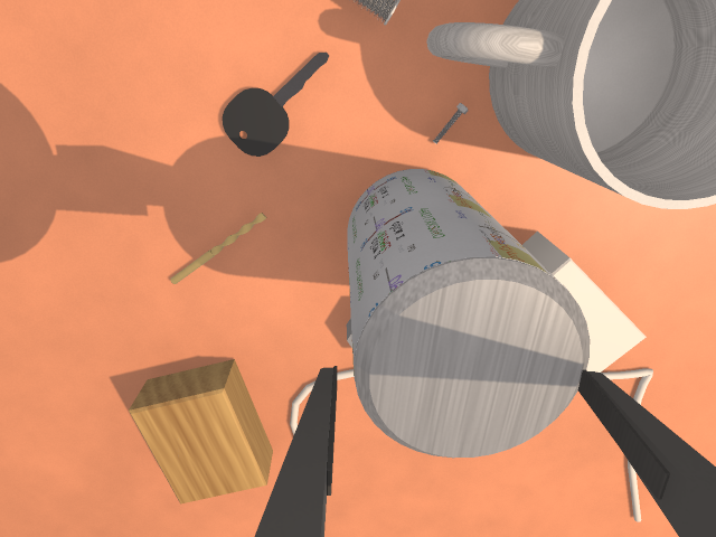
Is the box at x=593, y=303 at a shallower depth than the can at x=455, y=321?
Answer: no
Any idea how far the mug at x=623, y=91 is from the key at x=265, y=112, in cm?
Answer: 16.2 cm
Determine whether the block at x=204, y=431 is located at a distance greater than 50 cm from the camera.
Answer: no
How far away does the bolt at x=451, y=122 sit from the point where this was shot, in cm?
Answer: 21.7 cm
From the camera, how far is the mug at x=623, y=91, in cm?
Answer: 21.4 cm
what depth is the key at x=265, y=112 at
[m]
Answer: 0.212 m
